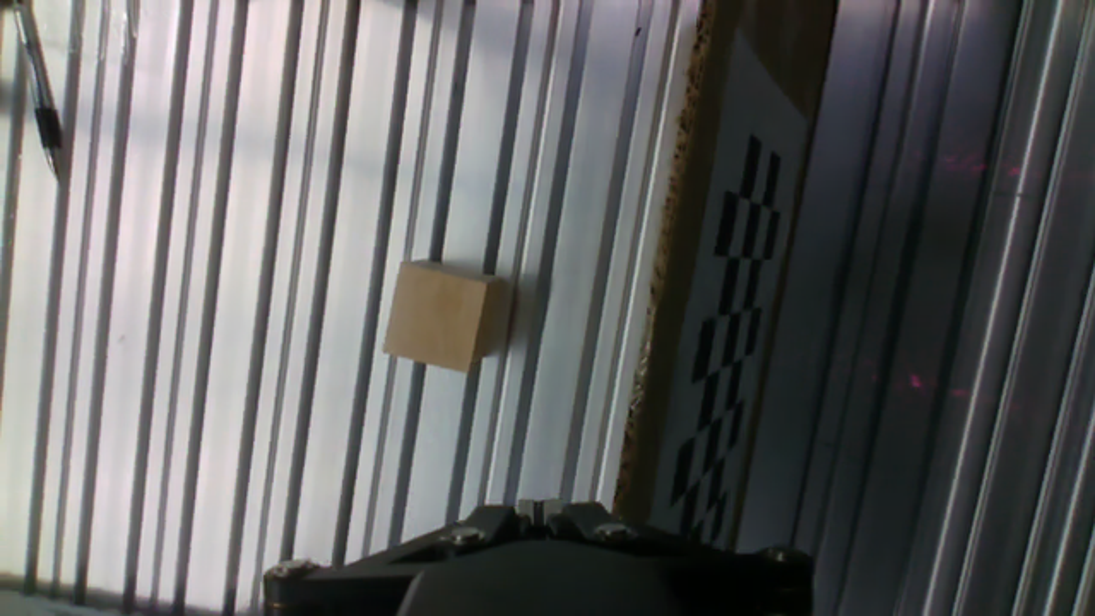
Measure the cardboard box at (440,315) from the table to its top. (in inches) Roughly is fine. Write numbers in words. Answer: Two inches.
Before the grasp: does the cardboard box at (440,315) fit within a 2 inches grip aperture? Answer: No.
